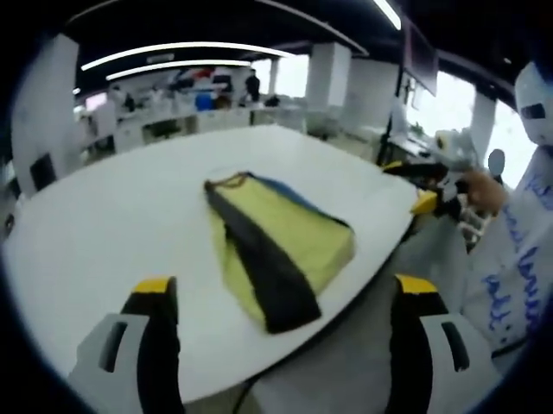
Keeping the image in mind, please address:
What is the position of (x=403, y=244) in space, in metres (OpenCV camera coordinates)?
(0.297, 0.105, 0.369)

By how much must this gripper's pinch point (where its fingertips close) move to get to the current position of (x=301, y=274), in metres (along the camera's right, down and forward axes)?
(0.036, 0.073, 0.168)

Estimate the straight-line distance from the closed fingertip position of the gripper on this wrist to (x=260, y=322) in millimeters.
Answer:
167

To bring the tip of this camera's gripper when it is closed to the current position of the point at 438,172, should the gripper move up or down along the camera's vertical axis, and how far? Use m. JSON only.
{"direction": "up", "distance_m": 0.108}

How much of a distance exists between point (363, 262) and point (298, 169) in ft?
1.449

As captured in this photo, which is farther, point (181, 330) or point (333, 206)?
point (333, 206)

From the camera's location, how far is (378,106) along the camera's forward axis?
12.807 feet

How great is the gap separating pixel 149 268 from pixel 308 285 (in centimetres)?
29.8

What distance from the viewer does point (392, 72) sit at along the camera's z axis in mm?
3181

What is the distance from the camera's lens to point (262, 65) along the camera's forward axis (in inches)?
202.56

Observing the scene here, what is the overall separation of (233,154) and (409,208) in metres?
0.734

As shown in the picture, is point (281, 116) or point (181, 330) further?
point (281, 116)

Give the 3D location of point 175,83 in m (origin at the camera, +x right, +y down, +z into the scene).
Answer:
(-3.573, -3.973, 4.428)

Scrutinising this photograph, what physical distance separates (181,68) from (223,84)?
2.009 m

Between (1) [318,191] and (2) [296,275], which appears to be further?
(1) [318,191]

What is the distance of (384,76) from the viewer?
3390mm

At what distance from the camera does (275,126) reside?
1359 millimetres

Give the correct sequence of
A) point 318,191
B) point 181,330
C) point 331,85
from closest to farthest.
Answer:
point 181,330 → point 318,191 → point 331,85

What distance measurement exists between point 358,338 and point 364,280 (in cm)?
11.5

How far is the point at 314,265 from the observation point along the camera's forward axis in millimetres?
316

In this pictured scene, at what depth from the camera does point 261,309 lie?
0.232 metres

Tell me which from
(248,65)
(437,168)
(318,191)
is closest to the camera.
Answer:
(437,168)

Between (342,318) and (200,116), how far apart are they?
8.295 ft

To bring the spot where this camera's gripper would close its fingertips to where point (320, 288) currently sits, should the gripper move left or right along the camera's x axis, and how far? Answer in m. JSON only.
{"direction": "right", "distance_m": 0.068}

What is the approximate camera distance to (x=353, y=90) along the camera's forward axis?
420.0cm

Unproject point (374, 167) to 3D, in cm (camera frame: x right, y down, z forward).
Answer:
(45.9, -16.9, 82.5)

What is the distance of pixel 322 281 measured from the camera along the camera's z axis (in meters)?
0.291
